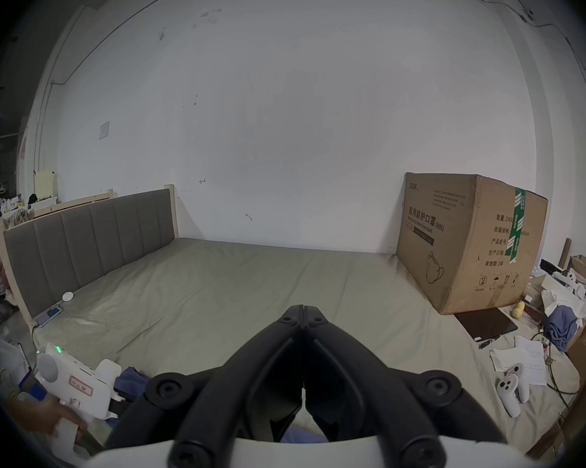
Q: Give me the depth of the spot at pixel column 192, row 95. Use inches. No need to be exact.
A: 40
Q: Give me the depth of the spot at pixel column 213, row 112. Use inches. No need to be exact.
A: 41
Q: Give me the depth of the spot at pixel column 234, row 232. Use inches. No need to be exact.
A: 49
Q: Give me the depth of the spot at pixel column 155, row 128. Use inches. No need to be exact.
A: 44
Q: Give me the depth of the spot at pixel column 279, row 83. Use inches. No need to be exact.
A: 36
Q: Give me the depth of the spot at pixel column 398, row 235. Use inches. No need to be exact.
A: 42
